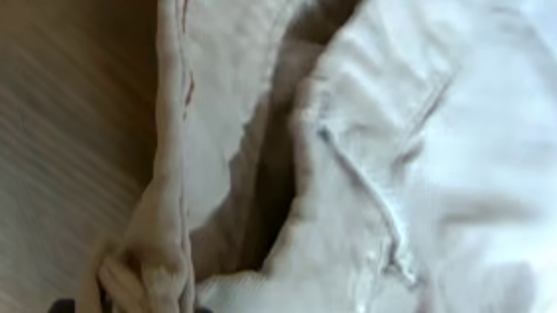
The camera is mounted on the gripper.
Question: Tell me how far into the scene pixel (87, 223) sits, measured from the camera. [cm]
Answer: Close to 20.1 centimeters.

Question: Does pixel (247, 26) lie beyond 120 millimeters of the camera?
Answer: yes

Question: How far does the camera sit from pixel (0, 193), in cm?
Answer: About 18.6 centimeters.

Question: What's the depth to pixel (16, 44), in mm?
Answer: I'd estimate 169 millimeters.

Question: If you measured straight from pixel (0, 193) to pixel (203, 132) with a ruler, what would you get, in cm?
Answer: It comes to 6.5 centimeters.

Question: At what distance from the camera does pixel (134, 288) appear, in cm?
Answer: Somewhere near 8.1 centimeters.

